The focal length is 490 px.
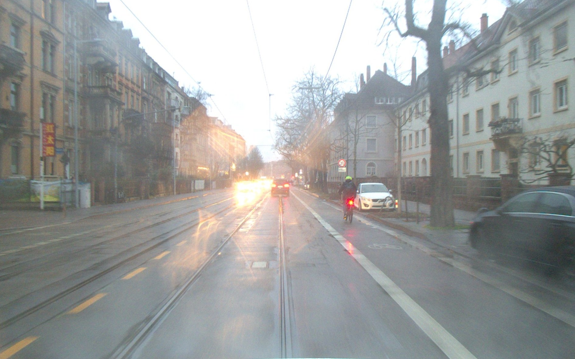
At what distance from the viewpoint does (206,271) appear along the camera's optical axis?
349 inches

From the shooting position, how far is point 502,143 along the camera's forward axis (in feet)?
107

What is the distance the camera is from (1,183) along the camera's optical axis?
30535 mm

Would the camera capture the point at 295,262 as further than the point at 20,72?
No

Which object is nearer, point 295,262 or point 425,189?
point 295,262

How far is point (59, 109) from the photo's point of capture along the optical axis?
37.8 metres

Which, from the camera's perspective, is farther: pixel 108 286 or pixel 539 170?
pixel 539 170

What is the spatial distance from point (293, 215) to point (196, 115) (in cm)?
3734

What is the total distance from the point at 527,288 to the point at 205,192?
67987 millimetres

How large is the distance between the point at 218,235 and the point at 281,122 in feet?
142

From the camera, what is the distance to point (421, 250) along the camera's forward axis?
11.6 m

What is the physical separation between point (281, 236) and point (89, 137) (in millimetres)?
33979

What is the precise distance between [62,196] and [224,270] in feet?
63.0

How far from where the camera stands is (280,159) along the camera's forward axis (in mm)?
37401

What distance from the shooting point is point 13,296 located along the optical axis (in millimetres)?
7153

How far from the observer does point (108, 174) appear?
41.0 meters

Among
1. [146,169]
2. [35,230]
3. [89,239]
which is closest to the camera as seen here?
[89,239]

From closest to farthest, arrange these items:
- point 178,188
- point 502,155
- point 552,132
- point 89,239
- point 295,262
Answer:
1. point 295,262
2. point 89,239
3. point 552,132
4. point 502,155
5. point 178,188

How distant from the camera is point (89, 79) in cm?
4412

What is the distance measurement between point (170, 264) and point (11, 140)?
2617cm

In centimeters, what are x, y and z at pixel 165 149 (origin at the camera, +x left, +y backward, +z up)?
(1172, -4762, 275)

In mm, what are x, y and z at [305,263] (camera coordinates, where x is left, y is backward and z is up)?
(-348, -9677, -1567)

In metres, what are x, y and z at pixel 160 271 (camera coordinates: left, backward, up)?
(2.28, -8.90, -1.57)
